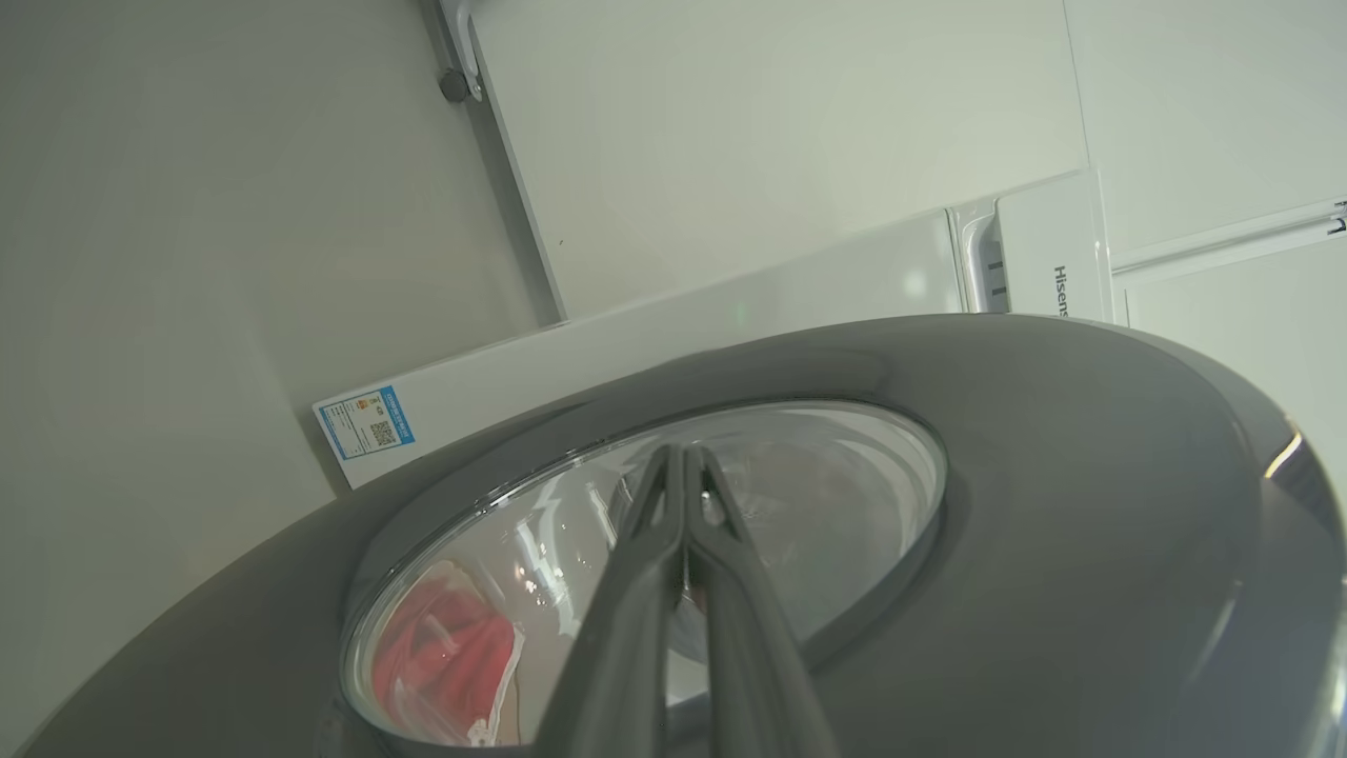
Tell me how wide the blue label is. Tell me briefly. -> 6.4cm wide.
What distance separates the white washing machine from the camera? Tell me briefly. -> Roughly 45.5cm.
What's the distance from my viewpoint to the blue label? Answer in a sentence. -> I'd estimate 56.1cm.
